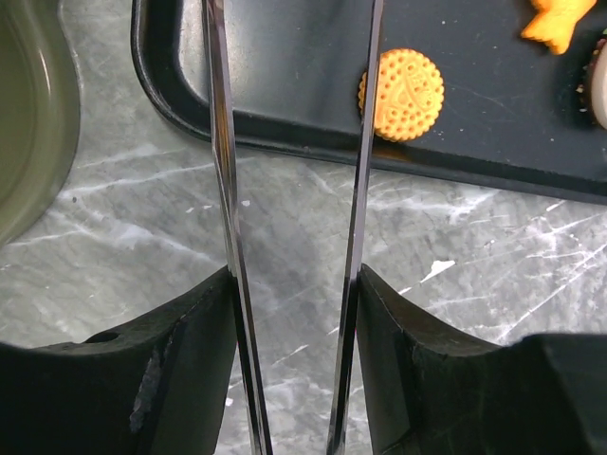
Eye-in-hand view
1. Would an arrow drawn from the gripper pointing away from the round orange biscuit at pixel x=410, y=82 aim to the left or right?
left
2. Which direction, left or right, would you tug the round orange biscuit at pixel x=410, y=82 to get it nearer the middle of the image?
left
